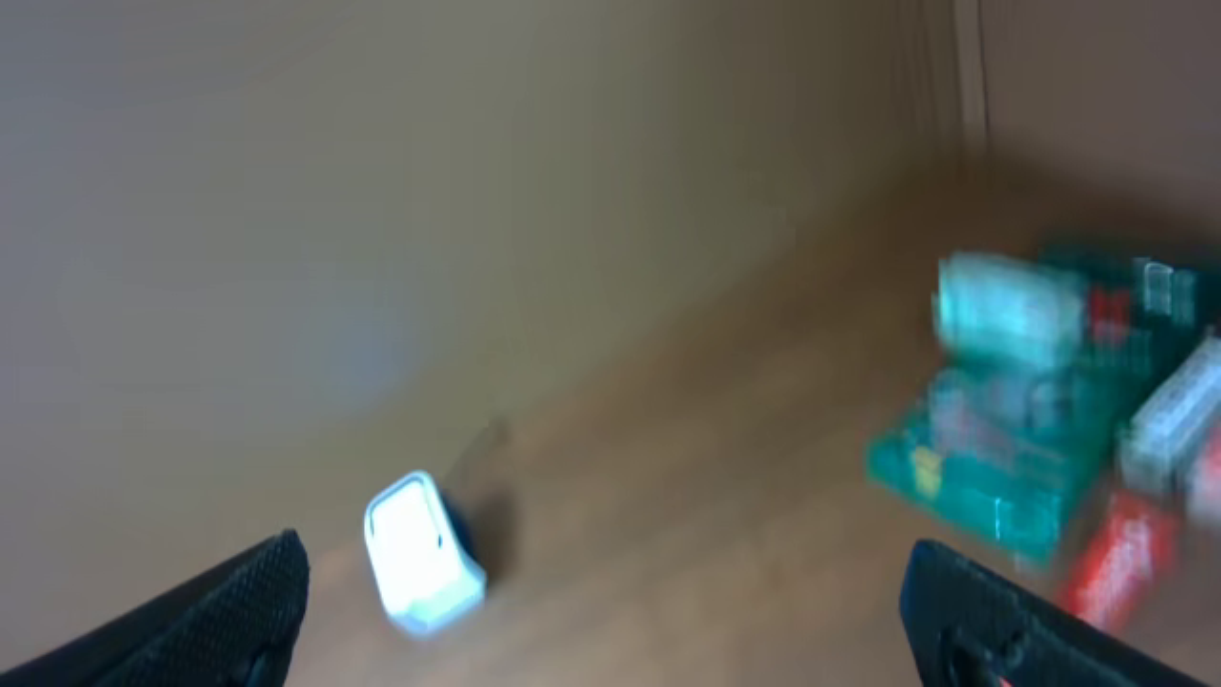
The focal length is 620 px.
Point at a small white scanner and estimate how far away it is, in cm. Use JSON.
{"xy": [430, 575], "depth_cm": 59.7}
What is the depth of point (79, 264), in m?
0.519
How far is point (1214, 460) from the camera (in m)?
0.418
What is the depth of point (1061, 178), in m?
0.643
